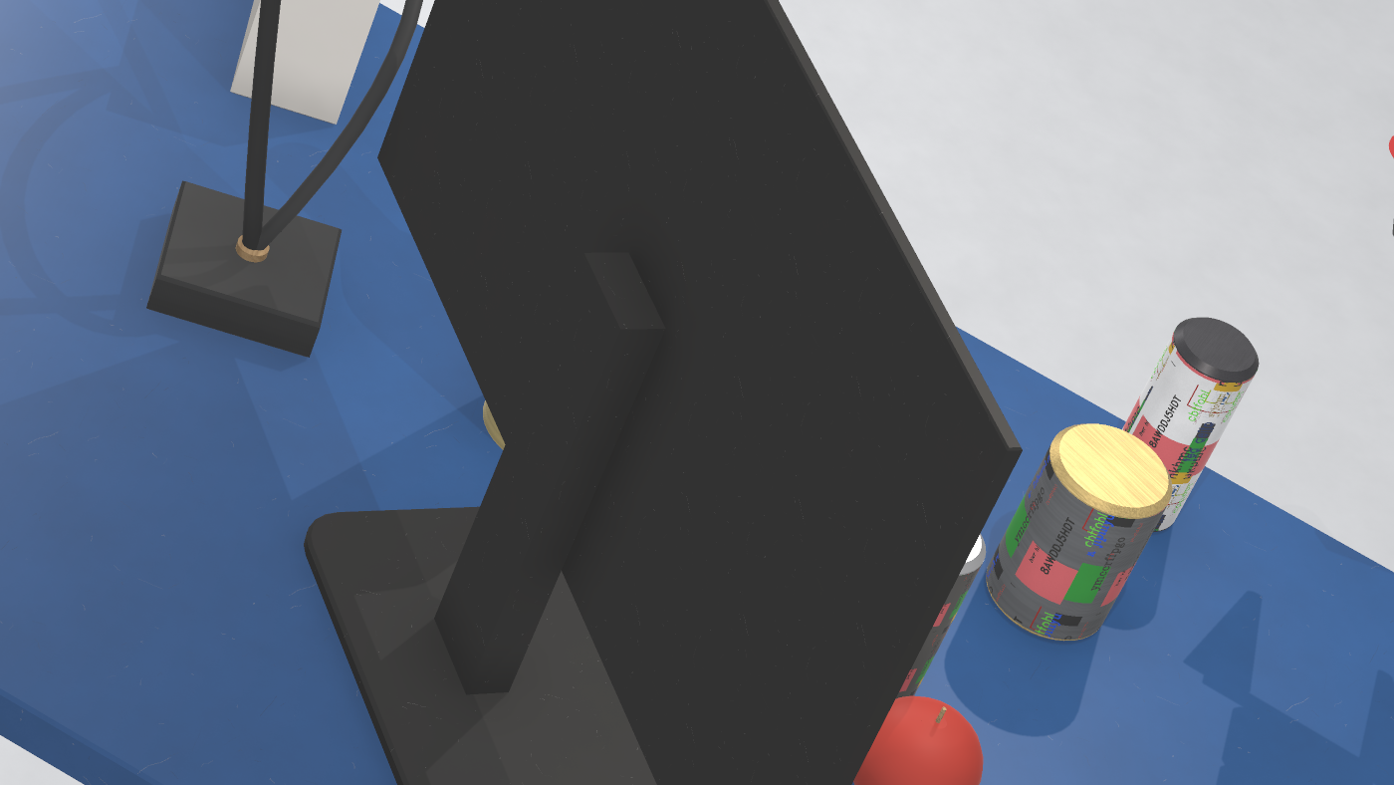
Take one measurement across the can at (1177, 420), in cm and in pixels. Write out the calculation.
Actual size ~ 5.3 cm
Edge pixels: (1138, 398), (1217, 442)
Size in the image = sqrt((1217 - 1138)**2 + (442 - 398)**2) = 90 px
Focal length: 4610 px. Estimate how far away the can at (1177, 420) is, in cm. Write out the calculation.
Depth = focal length * actual size / size in the image = 4610 * 5.3 / 90 = 271.5 cm
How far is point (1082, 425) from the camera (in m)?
2.613
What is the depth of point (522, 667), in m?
2.472
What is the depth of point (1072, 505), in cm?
257.7
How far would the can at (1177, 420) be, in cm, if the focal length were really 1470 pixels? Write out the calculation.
Depth = focal length * actual size / size in the image = 1470 * 5.3 / 90 = 86.6 cm
